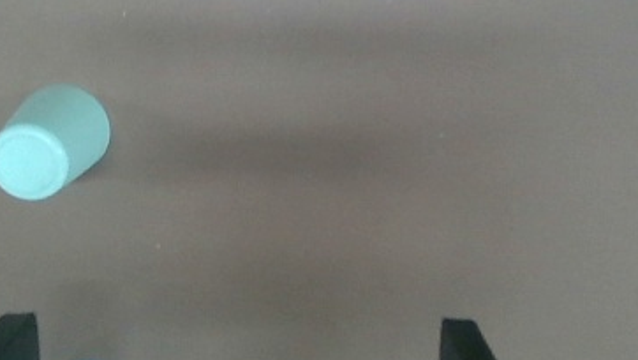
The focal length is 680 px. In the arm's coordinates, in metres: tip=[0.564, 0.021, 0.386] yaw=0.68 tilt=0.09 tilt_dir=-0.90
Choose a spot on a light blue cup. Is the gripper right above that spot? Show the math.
Light blue cup: pixel (59, 135)
Where the gripper would land: (273, 59)
Offset right in the image ≈ -0.151 m
Offset up in the image ≈ -0.040 m
Image right, in the arm's axes = (cos(yaw), sin(yaw)) = (cos(0.68), sin(0.68)) = (0.778, 0.629)
Image up, in the arm's axes = (-sin(yaw), cos(yaw)) = (-0.629, 0.778)
Move = offset right * image right + offset up * image up = -0.151 * (0.778, 0.629) + (-0.040) * (-0.629, 0.778) = (-0.092, -0.126) m
Target = tip + move = (0.564, 0.021) + (-0.092, -0.126) = (0.472, -0.105) m
Distance to move = sqrt((-0.092)^2 + (-0.126)^2) = 0.156 m
Lined up (within 0.02 m)? 0.156 >= 0.02, so no
